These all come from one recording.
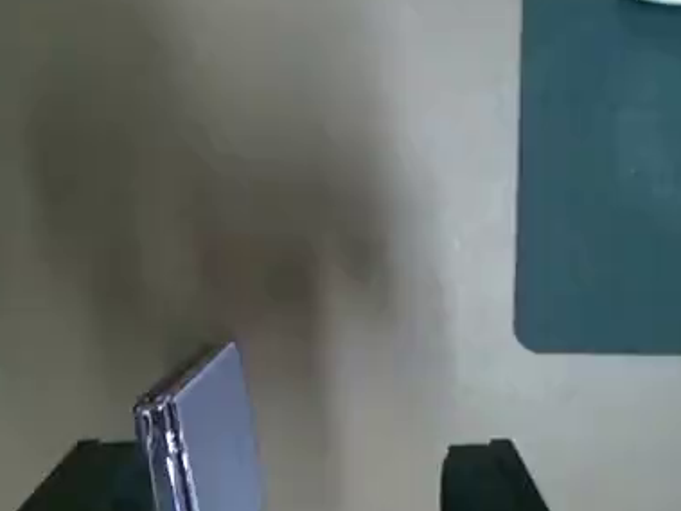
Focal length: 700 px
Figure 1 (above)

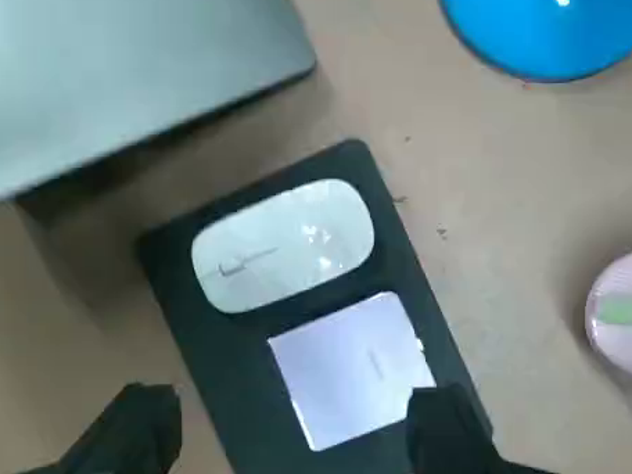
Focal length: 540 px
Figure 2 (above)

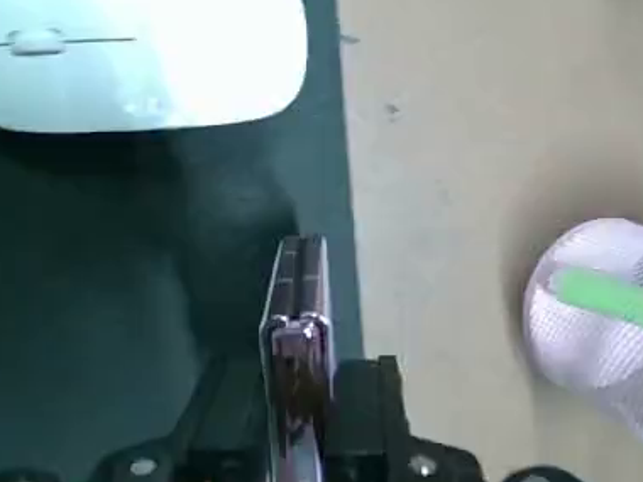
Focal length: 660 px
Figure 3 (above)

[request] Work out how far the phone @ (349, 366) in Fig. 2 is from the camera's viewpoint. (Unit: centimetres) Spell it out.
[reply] Thirty-three centimetres
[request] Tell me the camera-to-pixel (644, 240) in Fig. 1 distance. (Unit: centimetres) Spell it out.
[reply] Twenty-eight centimetres
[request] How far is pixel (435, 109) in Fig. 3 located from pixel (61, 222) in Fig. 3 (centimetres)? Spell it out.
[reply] Fifteen centimetres
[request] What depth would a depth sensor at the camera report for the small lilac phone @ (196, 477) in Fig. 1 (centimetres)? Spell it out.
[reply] Twenty-two centimetres
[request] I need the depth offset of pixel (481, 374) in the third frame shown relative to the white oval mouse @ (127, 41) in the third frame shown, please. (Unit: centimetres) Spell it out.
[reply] Nine centimetres
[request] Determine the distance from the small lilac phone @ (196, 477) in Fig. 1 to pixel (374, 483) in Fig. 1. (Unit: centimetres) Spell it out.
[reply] Eleven centimetres
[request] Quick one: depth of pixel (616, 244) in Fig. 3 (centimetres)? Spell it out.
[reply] Twenty-seven centimetres
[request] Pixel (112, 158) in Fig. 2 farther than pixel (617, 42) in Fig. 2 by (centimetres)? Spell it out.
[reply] Five centimetres
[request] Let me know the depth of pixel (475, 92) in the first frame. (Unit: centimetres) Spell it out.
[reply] Twenty-nine centimetres
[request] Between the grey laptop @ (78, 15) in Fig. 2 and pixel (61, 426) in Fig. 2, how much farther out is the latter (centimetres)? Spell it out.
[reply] Seven centimetres
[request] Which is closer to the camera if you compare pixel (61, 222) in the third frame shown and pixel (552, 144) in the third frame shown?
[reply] Pixel (61, 222) in the third frame shown
